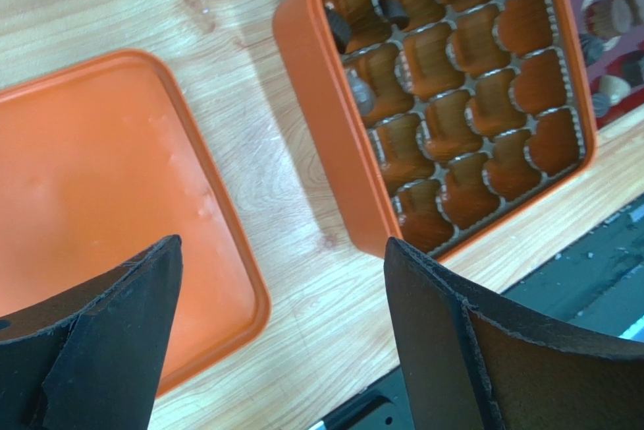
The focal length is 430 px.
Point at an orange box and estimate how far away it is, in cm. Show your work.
Position in the image: (471, 138)
Opposite edges: (312, 135), (577, 38)
Apparent span = √((577 - 312)² + (135 - 38)²) = 282 px
Real span ≈ 19.4 cm
Depth = focal length · real span / apparent span = 430 · 19.4 / 282 = 29.6 cm
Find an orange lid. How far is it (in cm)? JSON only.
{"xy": [31, 181], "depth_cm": 22.4}
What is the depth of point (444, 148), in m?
0.30
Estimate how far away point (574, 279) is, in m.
0.39
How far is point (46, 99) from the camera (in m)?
0.22
